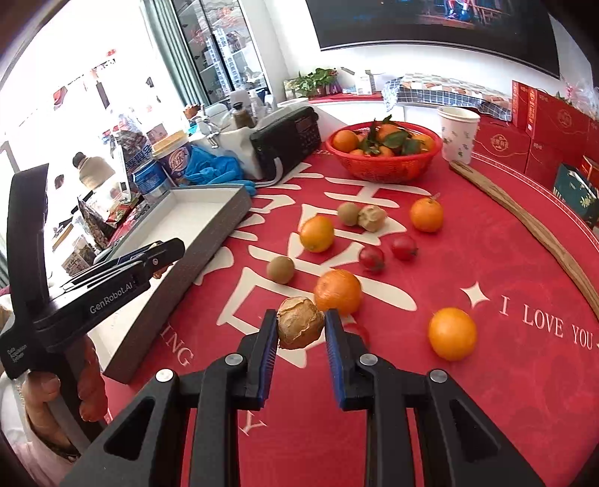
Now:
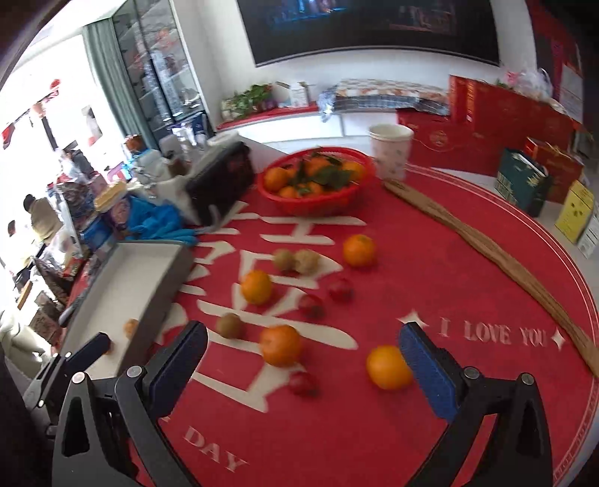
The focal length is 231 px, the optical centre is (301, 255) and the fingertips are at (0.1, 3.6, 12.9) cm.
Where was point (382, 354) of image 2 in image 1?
[450, 316]
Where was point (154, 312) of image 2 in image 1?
[202, 250]
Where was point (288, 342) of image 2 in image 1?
[348, 287]
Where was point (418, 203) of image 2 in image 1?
[482, 185]
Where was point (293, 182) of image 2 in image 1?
[362, 145]
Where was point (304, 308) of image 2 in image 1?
[366, 260]
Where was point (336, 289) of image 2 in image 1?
[400, 246]
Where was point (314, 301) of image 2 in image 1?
[377, 254]
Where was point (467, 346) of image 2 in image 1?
[525, 329]
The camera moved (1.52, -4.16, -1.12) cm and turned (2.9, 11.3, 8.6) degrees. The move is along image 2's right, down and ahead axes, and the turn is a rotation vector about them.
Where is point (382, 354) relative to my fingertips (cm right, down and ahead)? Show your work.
Match in image 1: (450, 316)
Lens distortion: too large to triangulate
Estimated depth ≈ 15.5 cm
Right of the camera ≈ 6.1 cm
Down from the camera ≈ 7.4 cm
From the fingertips = (right, down, depth) − fingertips = (6.1, 7.4, 15.5) − (0.1, 3.6, 12.9) = (6.0, 3.8, 2.6) cm
Between the fingers? no
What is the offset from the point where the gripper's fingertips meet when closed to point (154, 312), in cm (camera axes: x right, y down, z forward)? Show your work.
Match in image 1: (202, 250)
Lens distortion: too large to triangulate
Estimated depth ≈ 23.0 cm
Right of the camera ≈ -17.7 cm
Down from the camera ≈ 6.8 cm
From the fingertips = (right, down, depth) − fingertips = (-17.7, 6.8, 23.0) − (0.1, 3.6, 12.9) = (-17.8, 3.2, 10.1) cm
Between the fingers? no
